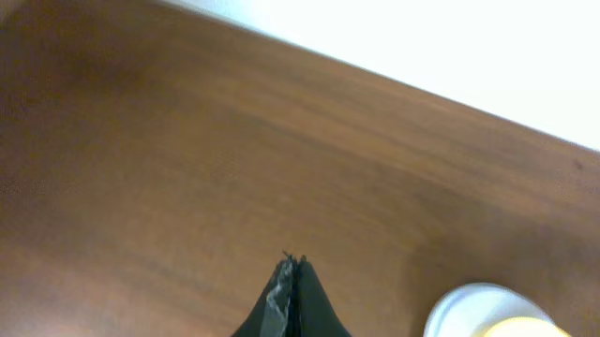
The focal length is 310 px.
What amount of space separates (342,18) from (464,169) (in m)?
0.275

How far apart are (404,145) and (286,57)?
0.757ft

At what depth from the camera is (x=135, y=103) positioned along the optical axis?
44.3 centimetres

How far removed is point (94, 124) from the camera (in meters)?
0.428

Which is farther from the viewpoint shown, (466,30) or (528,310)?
(466,30)

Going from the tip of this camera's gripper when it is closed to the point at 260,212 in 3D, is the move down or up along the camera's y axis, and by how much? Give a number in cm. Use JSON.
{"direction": "down", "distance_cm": 2.3}

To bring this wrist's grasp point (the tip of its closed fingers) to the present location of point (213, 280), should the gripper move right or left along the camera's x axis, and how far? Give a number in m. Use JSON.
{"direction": "left", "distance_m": 0.103}

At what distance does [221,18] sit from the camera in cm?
50.7

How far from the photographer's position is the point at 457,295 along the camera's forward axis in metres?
0.340

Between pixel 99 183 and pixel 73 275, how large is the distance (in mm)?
115

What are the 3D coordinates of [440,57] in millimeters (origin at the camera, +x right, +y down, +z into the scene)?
(194, -155, 420)

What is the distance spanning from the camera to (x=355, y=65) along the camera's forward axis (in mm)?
490

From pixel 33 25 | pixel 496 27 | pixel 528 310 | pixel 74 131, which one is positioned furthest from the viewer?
pixel 33 25

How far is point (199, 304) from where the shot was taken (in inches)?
13.86

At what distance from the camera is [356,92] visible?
1.544 ft

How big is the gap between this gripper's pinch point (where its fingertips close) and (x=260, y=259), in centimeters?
29.4

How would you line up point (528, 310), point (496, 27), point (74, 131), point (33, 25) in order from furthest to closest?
point (33, 25), point (74, 131), point (496, 27), point (528, 310)

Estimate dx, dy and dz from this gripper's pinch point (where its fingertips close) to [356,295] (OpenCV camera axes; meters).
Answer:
(0.069, 0.118, 0.270)

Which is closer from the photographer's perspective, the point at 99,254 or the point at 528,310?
the point at 528,310

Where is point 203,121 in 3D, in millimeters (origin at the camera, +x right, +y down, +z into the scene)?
(-139, -69, 439)

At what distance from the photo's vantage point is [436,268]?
38.1 centimetres

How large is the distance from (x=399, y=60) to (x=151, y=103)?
0.372 meters

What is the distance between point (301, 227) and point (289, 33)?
30.6cm

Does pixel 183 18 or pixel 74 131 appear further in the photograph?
pixel 183 18

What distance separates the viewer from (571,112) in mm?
417

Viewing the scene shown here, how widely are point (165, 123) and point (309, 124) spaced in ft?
0.680

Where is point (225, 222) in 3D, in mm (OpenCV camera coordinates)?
(-95, 68, 388)
